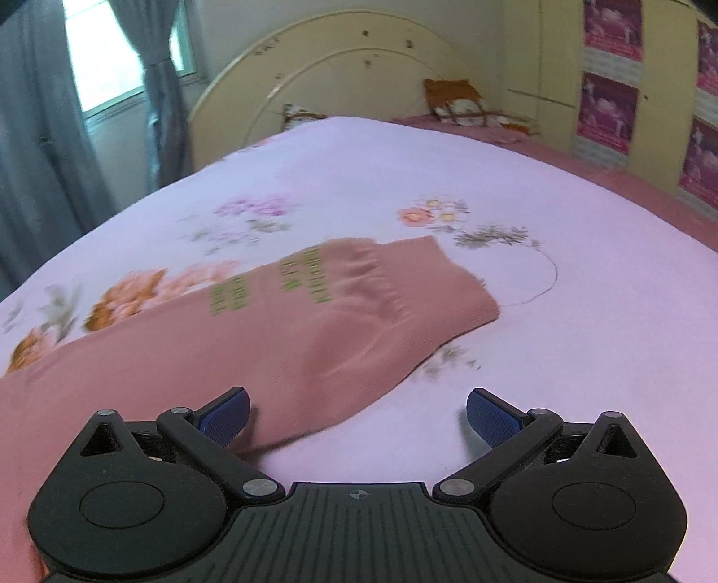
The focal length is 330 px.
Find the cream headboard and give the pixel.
[341, 76]
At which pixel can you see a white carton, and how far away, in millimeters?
I don't see a white carton.
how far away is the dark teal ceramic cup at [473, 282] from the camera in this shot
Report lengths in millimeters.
This photo doesn't show any dark teal ceramic cup.
